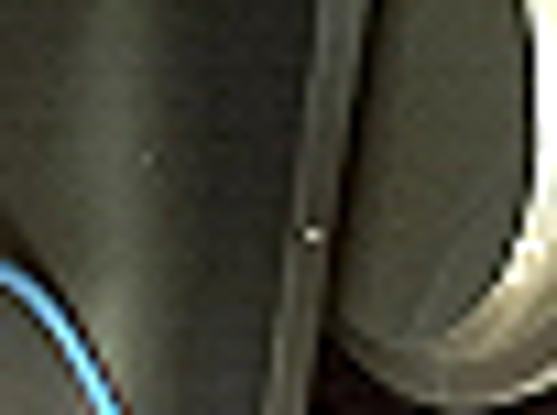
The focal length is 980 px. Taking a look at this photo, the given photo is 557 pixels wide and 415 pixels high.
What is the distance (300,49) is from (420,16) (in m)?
0.02

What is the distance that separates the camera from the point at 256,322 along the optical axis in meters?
0.21

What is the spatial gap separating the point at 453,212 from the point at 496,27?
0.117 ft

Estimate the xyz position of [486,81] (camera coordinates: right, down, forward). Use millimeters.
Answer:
(37, -22, 171)

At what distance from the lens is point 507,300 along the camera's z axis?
17.6 centimetres

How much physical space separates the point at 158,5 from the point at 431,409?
0.13 metres

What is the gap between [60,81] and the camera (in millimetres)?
206

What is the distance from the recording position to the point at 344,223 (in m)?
0.21

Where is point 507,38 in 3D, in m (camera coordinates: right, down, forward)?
(0.039, -0.029, 0.165)

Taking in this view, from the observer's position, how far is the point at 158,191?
0.711ft

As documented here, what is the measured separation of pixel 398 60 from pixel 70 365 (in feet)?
0.33

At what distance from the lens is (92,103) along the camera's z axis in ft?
0.69

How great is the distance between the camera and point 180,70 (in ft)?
0.68

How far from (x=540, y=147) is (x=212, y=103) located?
0.239 ft

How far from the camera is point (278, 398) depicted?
221 millimetres

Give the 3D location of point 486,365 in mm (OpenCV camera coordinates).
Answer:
(40, 30, 187)

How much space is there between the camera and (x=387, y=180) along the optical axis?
0.648 feet

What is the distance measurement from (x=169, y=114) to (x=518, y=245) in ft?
0.27

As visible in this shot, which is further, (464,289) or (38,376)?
(38,376)
